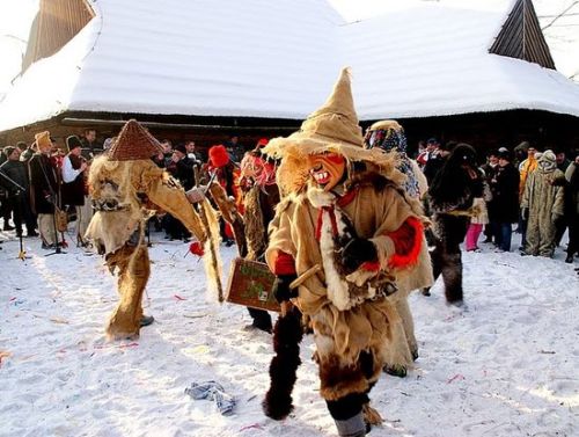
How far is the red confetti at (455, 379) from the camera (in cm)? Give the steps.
Edges: (446, 381), (464, 376)
Real size ~ 14.5 cm
Size in pixels = sqrt((464 - 446)**2 + (381 - 376)**2) = 19 px
Focal length ~ 490 px
Depth = focal length * real size / size in pixels = 490 * 14.5 / 19 = 373.9 cm
